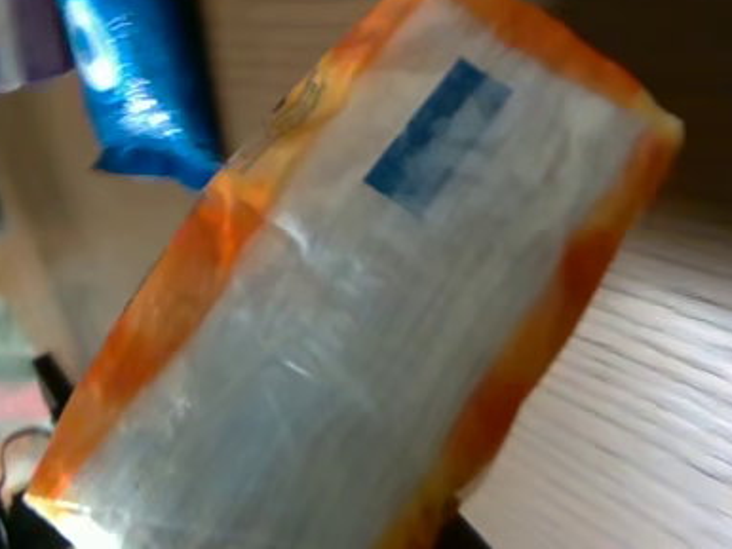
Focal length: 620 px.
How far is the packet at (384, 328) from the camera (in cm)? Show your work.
True size ≈ 3.8 cm
Edges: (198, 204), (514, 415)
Size in pixels = sqrt((514 - 198)^2 + (415 - 204)^2) = 380 px
Distance from the camera = focal length * true size / size in pixels = 620 * 3.8 / 380 = 6.2 cm
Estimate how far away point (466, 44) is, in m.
0.065
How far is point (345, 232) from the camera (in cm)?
6.1
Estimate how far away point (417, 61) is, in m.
0.065
